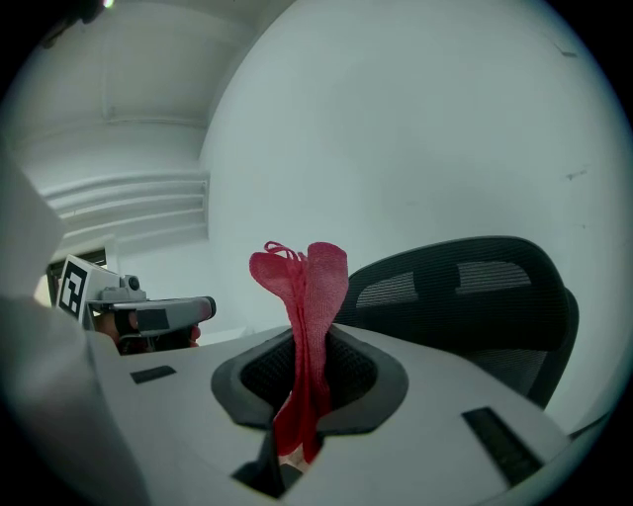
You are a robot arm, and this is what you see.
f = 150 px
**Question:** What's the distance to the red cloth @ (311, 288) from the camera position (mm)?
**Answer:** 97 millimetres

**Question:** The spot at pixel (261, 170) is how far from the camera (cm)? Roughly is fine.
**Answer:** 57 centimetres

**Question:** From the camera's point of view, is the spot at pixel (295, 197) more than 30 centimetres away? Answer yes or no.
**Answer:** yes

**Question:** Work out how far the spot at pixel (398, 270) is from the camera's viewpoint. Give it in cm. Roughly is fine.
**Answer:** 21 centimetres

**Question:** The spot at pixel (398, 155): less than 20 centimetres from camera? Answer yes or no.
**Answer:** no

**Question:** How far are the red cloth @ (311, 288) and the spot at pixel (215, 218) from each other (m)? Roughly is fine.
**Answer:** 1.33 metres

